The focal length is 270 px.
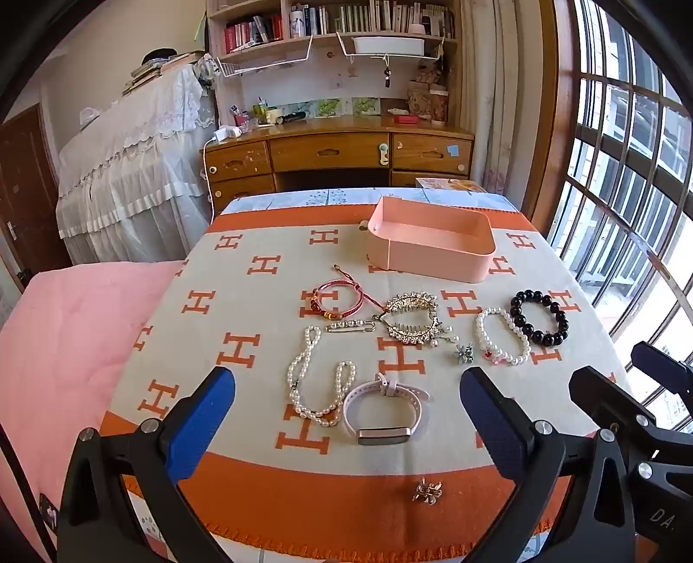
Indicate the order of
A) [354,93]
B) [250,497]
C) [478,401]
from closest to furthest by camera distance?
[478,401]
[250,497]
[354,93]

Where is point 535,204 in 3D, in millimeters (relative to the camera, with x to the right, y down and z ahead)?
(673, -317, 723)

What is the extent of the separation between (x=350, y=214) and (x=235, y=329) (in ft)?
0.969

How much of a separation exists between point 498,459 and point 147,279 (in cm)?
82.0

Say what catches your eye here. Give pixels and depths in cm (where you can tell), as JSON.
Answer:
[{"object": "pink tray", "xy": [431, 256], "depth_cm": 31.9}, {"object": "pearl necklace", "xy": [295, 396]}, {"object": "orange-and-cream blanket", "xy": [259, 311], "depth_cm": 31.5}, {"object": "small gold clip", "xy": [429, 491], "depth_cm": 15.4}]

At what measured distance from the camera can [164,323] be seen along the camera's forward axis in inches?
12.11

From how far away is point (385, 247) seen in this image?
0.331 m

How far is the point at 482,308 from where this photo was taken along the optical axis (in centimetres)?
29.5

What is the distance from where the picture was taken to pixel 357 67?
3.484ft

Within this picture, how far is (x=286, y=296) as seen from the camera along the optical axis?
1.082 feet

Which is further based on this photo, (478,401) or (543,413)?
(543,413)

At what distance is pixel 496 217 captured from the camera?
45.4 centimetres

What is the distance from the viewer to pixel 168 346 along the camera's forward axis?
279 millimetres

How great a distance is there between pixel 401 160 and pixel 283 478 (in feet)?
3.520

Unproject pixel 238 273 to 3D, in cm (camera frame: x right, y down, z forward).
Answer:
(-15.8, -3.1, 37.2)

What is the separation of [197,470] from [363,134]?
42.49 inches

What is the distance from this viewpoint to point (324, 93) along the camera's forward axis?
1.186m

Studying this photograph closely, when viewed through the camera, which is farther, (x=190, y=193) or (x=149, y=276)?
(x=190, y=193)
